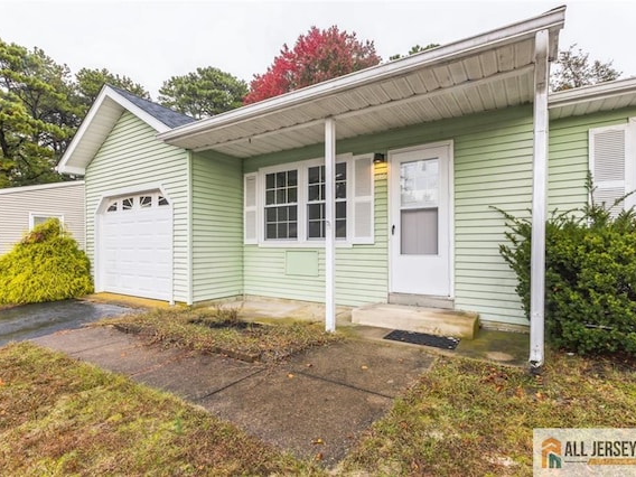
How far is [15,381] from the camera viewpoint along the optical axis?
288cm

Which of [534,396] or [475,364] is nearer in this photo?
[534,396]

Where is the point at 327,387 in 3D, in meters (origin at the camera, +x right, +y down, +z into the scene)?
(0.08, 1.21, 2.70)

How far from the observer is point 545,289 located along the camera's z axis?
11.1ft

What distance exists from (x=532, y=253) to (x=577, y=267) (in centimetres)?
56

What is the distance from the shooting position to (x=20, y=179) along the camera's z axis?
17266 mm

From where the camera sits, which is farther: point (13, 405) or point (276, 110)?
point (276, 110)

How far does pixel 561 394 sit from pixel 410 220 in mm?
2956

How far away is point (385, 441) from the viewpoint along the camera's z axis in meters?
1.94

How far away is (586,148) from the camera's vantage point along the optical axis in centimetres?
403

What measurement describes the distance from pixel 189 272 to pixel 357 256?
9.81 feet

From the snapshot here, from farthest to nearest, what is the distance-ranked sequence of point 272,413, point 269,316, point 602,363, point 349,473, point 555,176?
point 269,316 > point 555,176 > point 602,363 > point 272,413 > point 349,473

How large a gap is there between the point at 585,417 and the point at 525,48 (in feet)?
9.68

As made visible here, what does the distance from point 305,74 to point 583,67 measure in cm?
1106

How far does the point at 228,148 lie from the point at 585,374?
5.80 meters

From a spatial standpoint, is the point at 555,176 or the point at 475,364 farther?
the point at 555,176

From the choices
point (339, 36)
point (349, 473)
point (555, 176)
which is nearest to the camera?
point (349, 473)

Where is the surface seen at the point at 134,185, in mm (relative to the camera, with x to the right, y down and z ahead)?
(-3816, -1107, 6934)

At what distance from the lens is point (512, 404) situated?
7.72 feet

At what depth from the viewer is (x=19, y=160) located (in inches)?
658

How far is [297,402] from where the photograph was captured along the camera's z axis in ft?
8.06

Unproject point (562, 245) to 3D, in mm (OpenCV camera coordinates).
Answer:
(2402, 72, 3266)

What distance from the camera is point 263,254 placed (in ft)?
21.6
